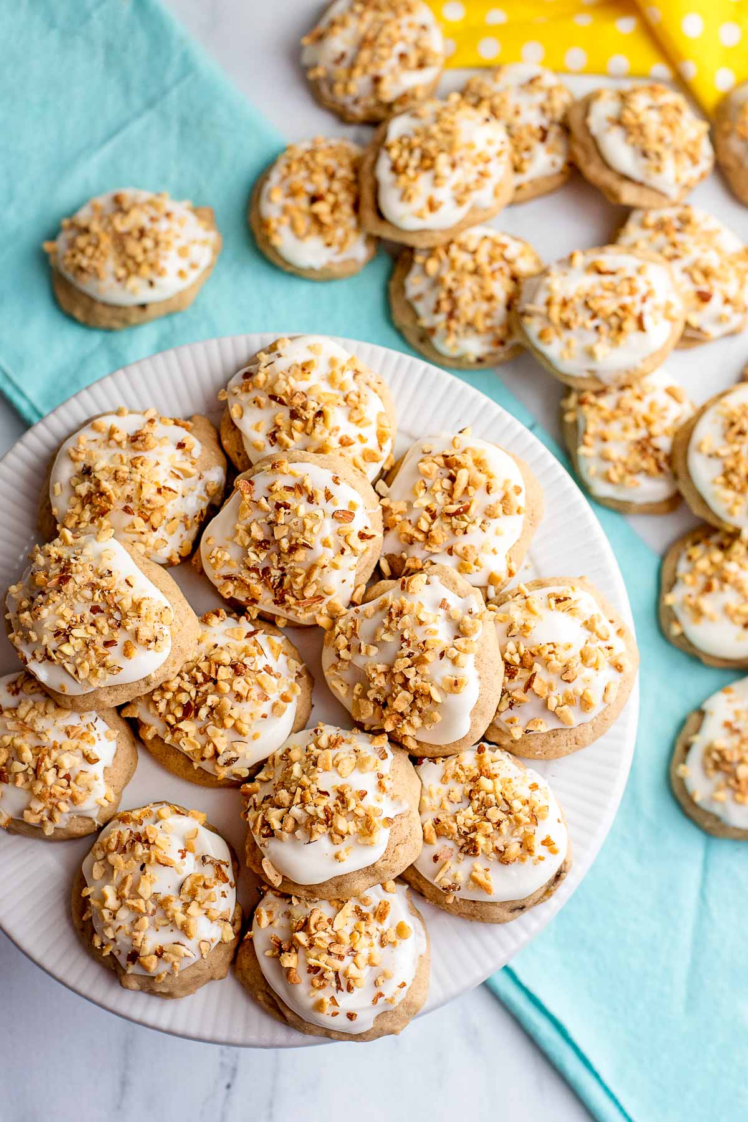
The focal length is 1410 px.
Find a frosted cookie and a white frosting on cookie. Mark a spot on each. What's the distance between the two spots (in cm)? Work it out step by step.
Frosted cookie: at (338, 962), depth ≈ 46.3 cm
White frosting on cookie: at (134, 482), depth ≈ 47.6 cm
Offset in the image plane ≈ 17.3 cm
Depth offset = 47.6 - 46.3 = 1.3 cm
Distance = √(offset in the image plane² + depth offset²) = √(17.3² + 1.3²) = 17.3 cm
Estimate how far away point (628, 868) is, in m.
0.601
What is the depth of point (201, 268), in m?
0.599
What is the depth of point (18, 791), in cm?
47.2
